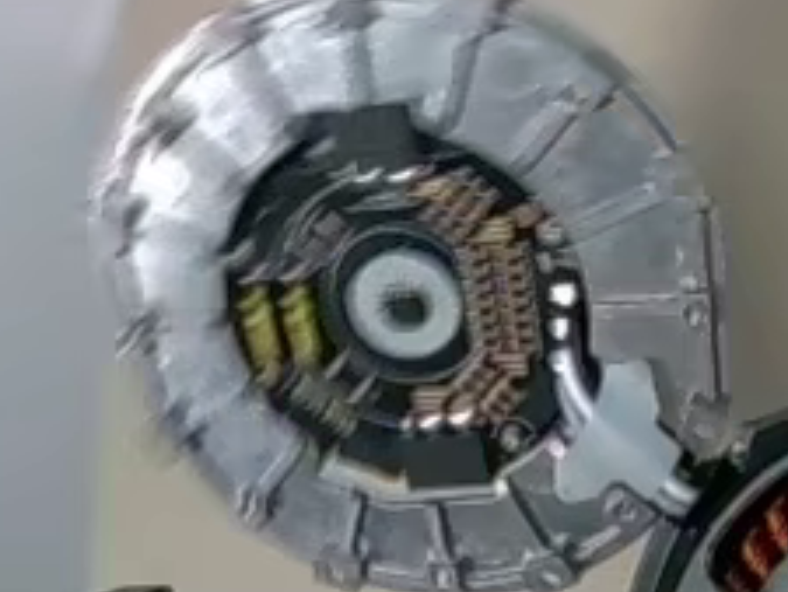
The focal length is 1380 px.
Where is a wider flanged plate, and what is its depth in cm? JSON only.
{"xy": [408, 246], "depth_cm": 18.3}
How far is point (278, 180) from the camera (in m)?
0.183
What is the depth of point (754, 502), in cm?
17.6
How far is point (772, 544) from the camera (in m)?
0.176
